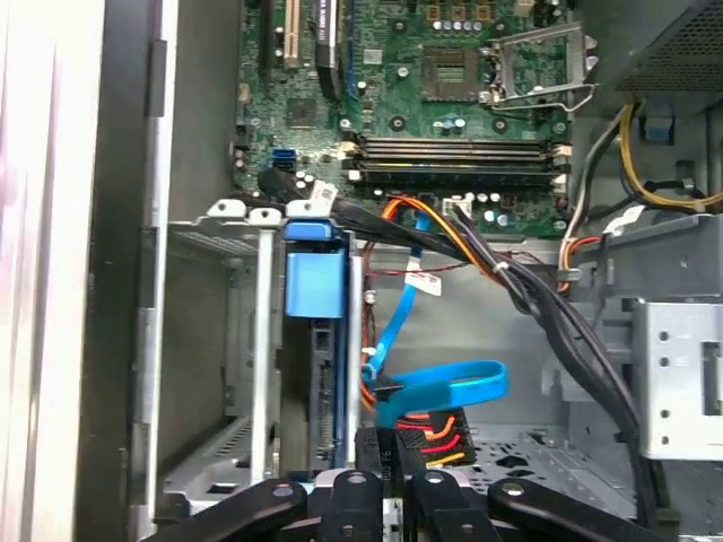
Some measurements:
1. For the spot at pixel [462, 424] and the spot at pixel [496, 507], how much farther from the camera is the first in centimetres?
8.5cm
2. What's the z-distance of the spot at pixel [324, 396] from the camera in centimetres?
18.6cm
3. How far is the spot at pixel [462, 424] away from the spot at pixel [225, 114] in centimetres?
25.0cm
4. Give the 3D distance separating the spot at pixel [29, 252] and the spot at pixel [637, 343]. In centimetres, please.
41.4cm
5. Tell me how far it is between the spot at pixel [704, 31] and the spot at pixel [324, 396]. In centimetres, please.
26.6cm
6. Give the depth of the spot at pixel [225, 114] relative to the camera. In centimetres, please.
30.7cm
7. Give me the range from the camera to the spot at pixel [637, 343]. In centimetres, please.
18.3cm
